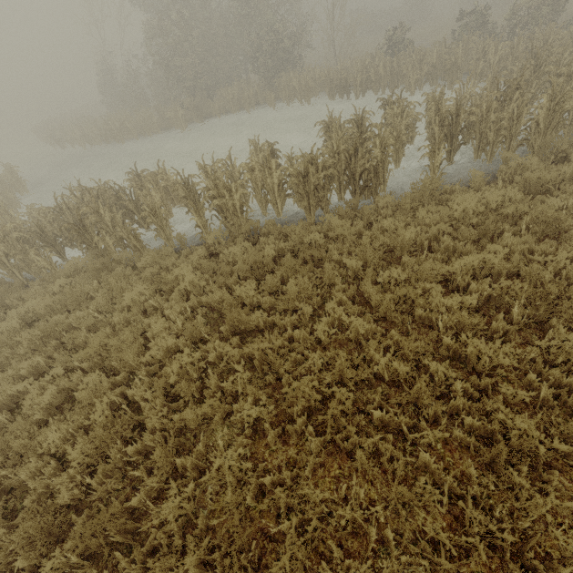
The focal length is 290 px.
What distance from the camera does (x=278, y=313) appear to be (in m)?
5.88

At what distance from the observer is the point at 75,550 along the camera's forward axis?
3.68 metres

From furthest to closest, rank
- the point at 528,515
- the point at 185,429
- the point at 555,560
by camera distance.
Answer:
the point at 185,429, the point at 528,515, the point at 555,560

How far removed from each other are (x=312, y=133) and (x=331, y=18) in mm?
14950

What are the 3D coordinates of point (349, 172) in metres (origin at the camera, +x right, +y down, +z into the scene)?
(1.76, -3.19, 8.20)

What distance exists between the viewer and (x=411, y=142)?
400 inches

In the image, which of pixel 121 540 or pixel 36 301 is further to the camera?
pixel 36 301

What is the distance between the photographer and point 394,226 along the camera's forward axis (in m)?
6.91

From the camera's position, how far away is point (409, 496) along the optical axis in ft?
11.0

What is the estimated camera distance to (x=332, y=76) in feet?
61.0

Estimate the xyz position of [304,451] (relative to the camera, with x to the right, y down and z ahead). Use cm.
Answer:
(26, 233, 411)

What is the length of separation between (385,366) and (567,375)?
7.81 feet

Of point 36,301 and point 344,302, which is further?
point 36,301

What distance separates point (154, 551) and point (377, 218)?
749 cm

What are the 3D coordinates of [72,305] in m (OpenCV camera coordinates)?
(-5.69, 0.51, 7.71)

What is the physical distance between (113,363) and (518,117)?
11601 millimetres

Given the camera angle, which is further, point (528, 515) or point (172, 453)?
point (172, 453)

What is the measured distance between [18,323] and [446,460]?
371 inches

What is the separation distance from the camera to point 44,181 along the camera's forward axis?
20.2 meters

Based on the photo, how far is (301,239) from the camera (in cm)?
748

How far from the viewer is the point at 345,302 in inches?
228

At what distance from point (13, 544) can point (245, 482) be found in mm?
2872

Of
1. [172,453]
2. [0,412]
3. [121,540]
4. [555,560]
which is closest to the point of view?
[555,560]
